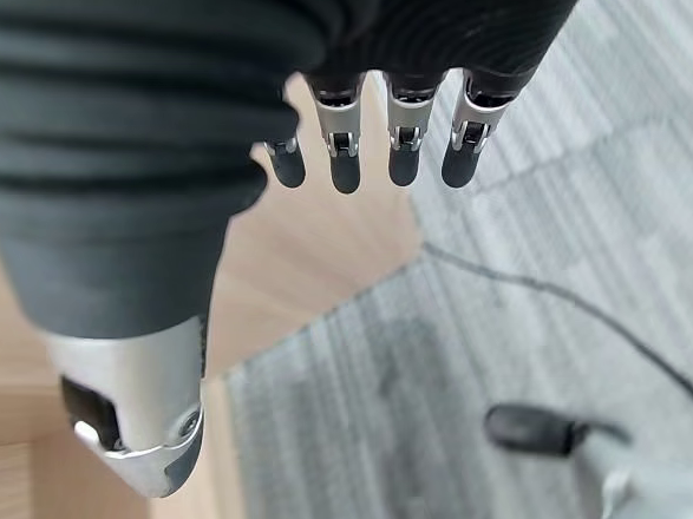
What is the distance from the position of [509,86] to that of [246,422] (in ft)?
2.217

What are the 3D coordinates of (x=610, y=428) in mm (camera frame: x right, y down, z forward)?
(365, 235, 531)

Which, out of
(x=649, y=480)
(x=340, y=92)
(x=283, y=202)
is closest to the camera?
(x=340, y=92)

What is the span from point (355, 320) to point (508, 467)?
311 mm

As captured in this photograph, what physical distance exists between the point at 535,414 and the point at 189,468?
0.577m

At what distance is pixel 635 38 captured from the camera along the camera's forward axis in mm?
674

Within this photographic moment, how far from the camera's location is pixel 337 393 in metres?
0.629

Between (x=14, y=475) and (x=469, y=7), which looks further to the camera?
(x=14, y=475)

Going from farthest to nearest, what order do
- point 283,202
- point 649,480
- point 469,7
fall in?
point 649,480 > point 283,202 > point 469,7

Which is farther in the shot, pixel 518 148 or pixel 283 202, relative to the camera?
pixel 518 148

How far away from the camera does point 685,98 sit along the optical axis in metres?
0.627

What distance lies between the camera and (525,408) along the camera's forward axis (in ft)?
1.832

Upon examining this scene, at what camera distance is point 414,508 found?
559 millimetres

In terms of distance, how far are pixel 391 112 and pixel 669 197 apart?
657 millimetres

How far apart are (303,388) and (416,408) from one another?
19.1 cm

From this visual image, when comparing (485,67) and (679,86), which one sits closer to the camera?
(485,67)

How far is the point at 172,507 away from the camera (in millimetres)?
574

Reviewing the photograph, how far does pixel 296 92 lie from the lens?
0.741 feet

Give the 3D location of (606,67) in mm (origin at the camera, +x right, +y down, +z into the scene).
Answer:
(445, -329, 672)

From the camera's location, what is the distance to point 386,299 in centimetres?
65.1

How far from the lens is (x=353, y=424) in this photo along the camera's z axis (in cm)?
61.0

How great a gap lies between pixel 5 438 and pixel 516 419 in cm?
78.3

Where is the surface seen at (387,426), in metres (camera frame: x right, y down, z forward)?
(0.065, 0.267, 0.598)
